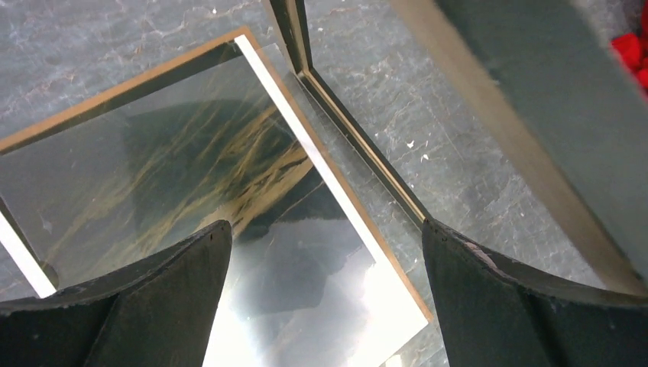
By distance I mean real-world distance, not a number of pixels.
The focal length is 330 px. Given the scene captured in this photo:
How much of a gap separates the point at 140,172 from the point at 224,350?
200 millimetres

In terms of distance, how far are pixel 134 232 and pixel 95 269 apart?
0.047 m

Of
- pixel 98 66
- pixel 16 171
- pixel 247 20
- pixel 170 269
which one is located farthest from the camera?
pixel 247 20

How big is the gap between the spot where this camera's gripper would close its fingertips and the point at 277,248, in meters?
0.221

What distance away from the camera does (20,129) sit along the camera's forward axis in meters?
0.314

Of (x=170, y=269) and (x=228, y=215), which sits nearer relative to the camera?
(x=170, y=269)

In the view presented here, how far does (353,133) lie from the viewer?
0.395m

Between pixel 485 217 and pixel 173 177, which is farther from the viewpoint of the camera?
pixel 485 217

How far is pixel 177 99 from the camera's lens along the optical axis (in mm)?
350

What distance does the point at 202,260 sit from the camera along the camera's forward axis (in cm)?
11.4

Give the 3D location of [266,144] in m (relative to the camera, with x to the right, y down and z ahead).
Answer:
(-0.070, -0.045, 0.367)

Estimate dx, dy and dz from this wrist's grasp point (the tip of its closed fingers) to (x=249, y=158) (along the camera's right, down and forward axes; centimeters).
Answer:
(-8.5, -4.7, 21.2)

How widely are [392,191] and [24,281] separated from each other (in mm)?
378

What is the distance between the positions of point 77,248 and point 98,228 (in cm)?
2.5

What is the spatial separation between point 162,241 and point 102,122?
0.134 metres

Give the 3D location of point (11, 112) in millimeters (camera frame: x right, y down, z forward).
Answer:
(-304, -70, 314)

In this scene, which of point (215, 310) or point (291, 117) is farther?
point (291, 117)

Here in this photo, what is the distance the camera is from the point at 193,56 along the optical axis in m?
0.359

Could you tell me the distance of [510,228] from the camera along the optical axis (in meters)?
0.433

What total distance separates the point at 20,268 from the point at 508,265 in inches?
15.68

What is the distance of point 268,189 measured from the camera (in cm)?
36.2

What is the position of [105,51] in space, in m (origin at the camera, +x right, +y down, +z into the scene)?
(-0.232, -0.138, 0.339)

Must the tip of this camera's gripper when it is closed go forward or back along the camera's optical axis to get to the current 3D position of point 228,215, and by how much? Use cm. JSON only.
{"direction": "forward", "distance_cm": 20.0}

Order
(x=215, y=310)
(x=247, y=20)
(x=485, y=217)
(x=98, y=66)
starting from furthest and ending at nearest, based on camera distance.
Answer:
(x=485, y=217) → (x=247, y=20) → (x=98, y=66) → (x=215, y=310)

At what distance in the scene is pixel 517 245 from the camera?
1.420ft

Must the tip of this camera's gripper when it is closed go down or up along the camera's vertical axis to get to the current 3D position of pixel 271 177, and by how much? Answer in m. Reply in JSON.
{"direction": "up", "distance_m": 0.026}

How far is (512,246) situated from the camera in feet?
1.412
